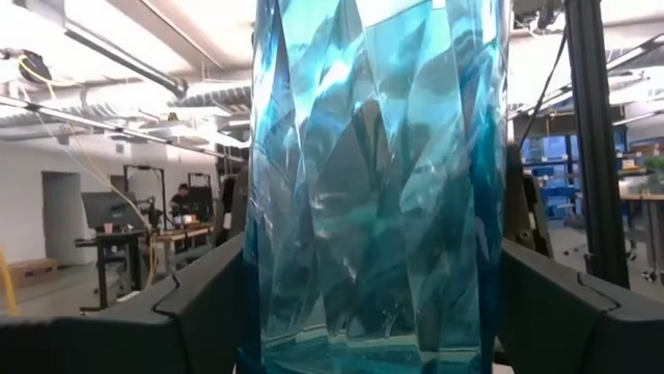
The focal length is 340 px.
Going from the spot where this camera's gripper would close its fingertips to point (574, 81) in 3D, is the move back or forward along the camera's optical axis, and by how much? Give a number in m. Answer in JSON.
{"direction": "forward", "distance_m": 0.399}

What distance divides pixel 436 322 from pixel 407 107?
0.158ft

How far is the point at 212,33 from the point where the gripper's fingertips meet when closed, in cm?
435.3

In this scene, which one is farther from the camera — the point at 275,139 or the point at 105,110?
the point at 105,110

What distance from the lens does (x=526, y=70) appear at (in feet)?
14.963

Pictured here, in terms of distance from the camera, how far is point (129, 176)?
4.734m

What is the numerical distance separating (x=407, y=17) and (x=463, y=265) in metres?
0.057

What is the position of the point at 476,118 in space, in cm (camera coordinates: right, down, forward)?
(3.2, -1.6, 7.4)

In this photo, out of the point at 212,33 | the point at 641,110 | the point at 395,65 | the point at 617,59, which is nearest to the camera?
the point at 395,65

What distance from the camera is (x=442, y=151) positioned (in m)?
0.075

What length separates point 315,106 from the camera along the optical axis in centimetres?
7.7

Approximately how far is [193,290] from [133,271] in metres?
5.005

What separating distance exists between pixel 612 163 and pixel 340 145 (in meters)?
0.568

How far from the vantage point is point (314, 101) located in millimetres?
77

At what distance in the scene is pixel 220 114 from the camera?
5.431 metres

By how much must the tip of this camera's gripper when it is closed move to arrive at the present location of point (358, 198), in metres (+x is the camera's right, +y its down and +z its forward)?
(-0.005, -0.017, -0.034)

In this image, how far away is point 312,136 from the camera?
77 millimetres

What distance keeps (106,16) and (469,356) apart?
4.305m

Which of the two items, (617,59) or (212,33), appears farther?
(617,59)

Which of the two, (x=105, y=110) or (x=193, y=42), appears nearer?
(x=193, y=42)

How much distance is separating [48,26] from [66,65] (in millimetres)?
1239

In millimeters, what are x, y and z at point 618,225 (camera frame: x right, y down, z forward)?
(407, 52, 475)

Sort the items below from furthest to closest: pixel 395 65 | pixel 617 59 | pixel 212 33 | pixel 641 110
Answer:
pixel 641 110
pixel 617 59
pixel 212 33
pixel 395 65

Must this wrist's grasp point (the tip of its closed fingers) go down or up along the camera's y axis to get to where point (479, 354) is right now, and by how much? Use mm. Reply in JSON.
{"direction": "down", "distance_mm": 17}

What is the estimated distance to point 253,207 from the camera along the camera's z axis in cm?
8.1

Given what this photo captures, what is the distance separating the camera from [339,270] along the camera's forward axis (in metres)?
0.075

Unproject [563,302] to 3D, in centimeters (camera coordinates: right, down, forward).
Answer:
(4.6, 2.3, 6.7)
